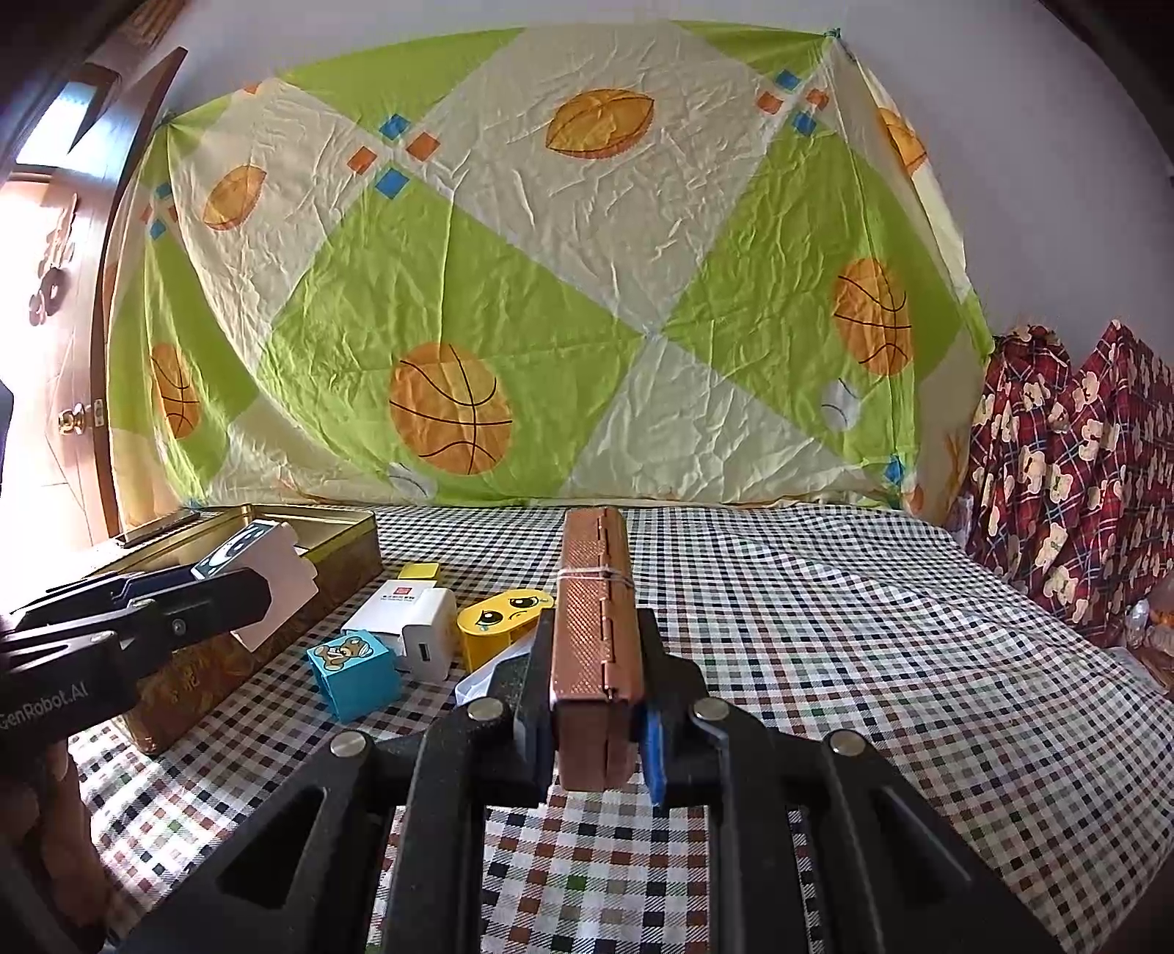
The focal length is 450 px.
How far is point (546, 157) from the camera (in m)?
0.422
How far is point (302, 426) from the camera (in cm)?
51.7
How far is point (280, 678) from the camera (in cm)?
20.6
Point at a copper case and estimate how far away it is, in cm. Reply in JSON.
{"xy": [596, 667], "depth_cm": 8.5}
